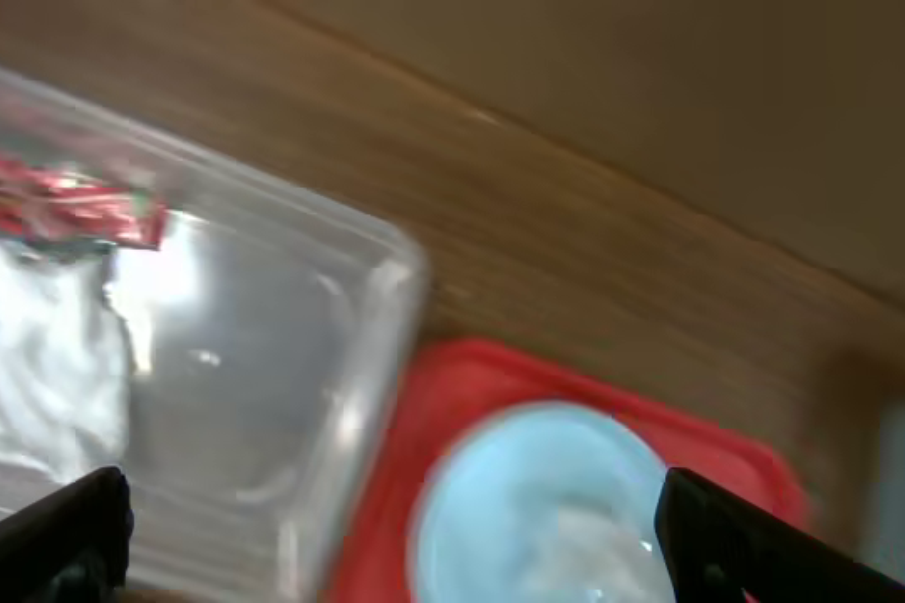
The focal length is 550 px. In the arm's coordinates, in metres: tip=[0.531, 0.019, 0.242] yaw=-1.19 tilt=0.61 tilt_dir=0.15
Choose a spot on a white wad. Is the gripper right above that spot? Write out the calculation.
White wad: pixel (20, 369)
Spot straight below the gripper: (332, 409)
Offset right in the picture ≈ -0.174 m
Offset up in the picture ≈ 0.023 m
Picture right, in the arm's axes = (cos(yaw), sin(yaw)) = (cos(-1.19), sin(-1.19)) = (0.372, -0.928)
Picture up, in the arm's axes = (-sin(yaw), cos(yaw)) = (0.928, 0.372)
Move = offset right × picture right + offset up × picture up = -0.174 × (0.372, -0.928) + 0.023 × (0.928, 0.372) = (-0.043, 0.170) m
Goal = tip + move = (0.531, 0.019) + (-0.043, 0.170) = (0.488, 0.189) m
Distance to move = √((-0.043)² + 0.170²) = 0.175 m
Lined up (within 0.02 m)? 0.175 ≥ 0.02, so no
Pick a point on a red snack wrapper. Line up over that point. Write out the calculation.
Red snack wrapper: pixel (29, 198)
Spot straight below the gripper: (332, 409)
Offset right in the picture ≈ -0.178 m
Offset up in the picture ≈ 0.121 m
Picture right, in the arm's axes = (cos(yaw), sin(yaw)) = (cos(-1.19), sin(-1.19)) = (0.372, -0.928)
Picture up, in the arm's axes = (-sin(yaw), cos(yaw)) = (0.928, 0.372)
Move = offset right × picture right + offset up × picture up = -0.178 × (0.372, -0.928) + 0.121 × (0.928, 0.372) = (0.046, 0.210) m
Goal = tip + move = (0.531, 0.019) + (0.046, 0.210) = (0.577, 0.229) m
Distance to move = √(0.046² + 0.210²) = 0.215 m
Already lined up (within 0.02 m)? 0.215 ≥ 0.02, so no
